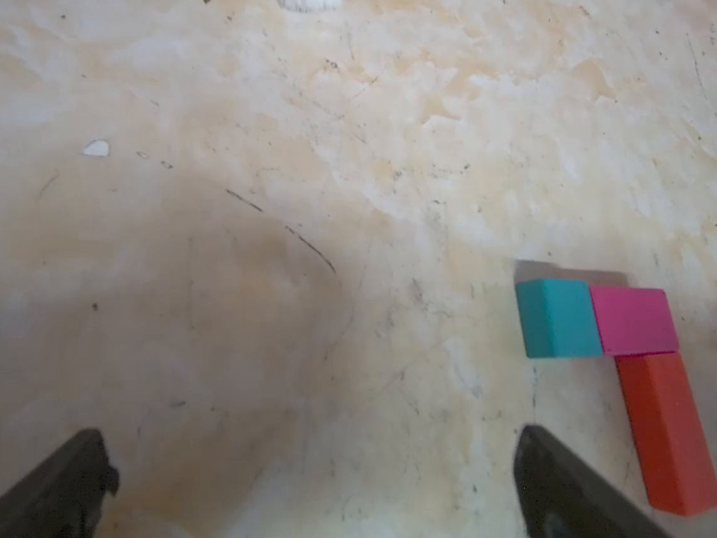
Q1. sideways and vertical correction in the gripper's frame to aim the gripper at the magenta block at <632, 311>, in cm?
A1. Right by 15.0cm / down by 4.1cm

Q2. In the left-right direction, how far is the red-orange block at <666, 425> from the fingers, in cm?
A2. Right by 15.6cm

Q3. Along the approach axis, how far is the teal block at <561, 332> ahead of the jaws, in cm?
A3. 7.2cm

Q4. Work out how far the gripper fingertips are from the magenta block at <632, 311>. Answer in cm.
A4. 18.2cm

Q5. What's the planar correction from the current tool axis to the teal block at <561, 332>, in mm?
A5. Right by 103mm / down by 33mm

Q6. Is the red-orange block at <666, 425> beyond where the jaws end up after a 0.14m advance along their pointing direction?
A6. Nope

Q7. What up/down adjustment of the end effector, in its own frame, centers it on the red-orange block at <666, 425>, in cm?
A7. Down by 7.5cm

